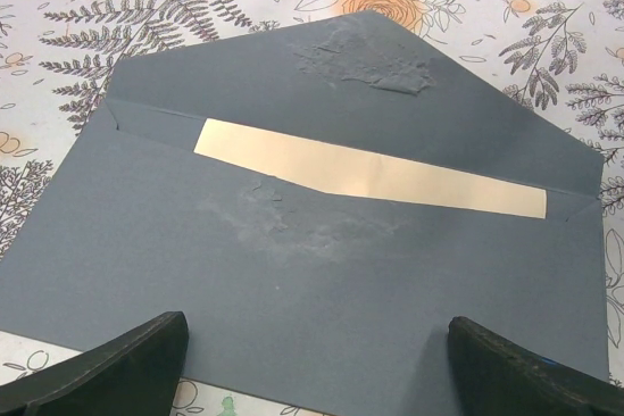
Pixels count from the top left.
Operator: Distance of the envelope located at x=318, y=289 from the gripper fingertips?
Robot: 1.6 cm.
